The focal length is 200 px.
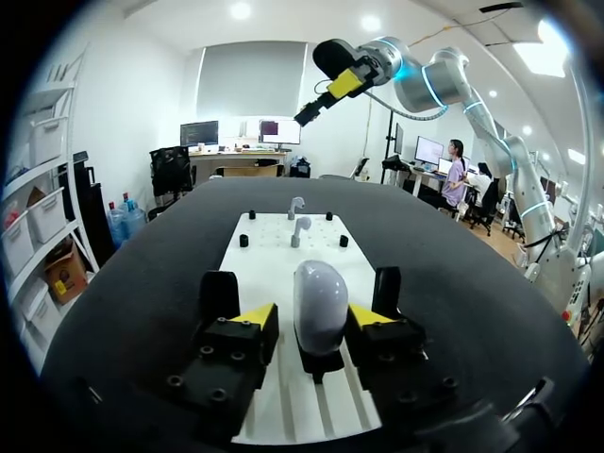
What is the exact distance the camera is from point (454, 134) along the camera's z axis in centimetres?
253.9

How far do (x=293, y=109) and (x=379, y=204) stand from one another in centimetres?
254.7

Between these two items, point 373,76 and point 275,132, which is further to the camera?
point 275,132

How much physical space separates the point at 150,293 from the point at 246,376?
157 millimetres

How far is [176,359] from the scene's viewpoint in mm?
92

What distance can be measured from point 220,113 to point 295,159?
131.7cm

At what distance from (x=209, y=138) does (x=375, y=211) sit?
8.454 ft

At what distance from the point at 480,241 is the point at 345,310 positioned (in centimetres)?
42.5

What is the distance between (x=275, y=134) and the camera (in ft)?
7.65

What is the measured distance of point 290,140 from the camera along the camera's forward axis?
7.789ft

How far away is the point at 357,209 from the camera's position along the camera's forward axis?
1.312ft

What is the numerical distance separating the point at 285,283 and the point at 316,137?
2.75m

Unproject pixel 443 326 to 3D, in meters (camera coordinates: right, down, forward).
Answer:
(0.119, 0.086, 0.135)

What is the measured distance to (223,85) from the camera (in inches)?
81.33

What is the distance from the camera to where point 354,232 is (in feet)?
0.98

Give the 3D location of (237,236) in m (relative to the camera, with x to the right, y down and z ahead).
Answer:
(-0.095, 0.008, 0.245)

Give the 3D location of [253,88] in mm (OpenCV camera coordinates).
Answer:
(-805, -1978, 2164)

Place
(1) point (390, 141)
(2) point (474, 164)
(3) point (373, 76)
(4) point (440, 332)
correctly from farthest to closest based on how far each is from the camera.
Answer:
1. (2) point (474, 164)
2. (1) point (390, 141)
3. (3) point (373, 76)
4. (4) point (440, 332)

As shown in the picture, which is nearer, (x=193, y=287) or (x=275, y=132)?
(x=193, y=287)

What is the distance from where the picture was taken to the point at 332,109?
7.946ft

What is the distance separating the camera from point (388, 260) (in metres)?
0.23

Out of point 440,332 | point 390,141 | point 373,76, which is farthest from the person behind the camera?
point 390,141

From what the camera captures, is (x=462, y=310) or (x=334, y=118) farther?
(x=334, y=118)
